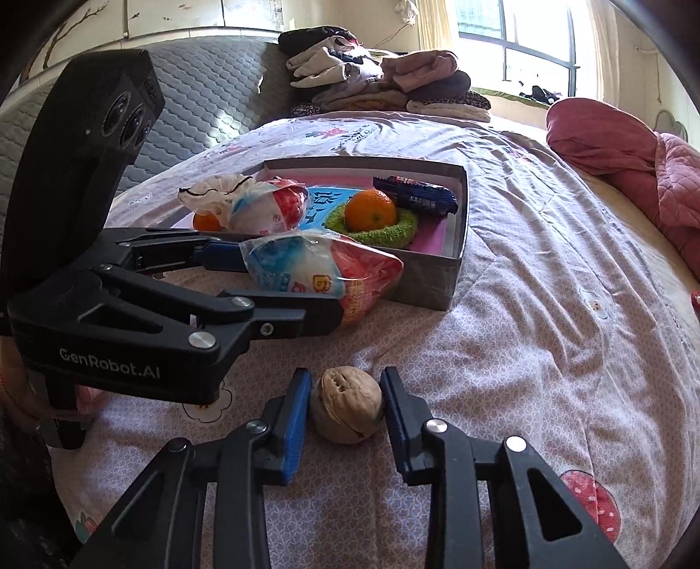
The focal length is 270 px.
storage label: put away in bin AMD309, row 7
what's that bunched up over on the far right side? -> a pink quilt or blanket
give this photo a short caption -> two grippers picking up small items on a patterned bedsheet.
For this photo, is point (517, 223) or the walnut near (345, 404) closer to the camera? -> The walnut near (345, 404).
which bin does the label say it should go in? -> bin AMD309
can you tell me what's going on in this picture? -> a black gripper is closing around a walnut on a bed while another gripper holds a colourful plastic packet in front of an open box of snacks and fruit.
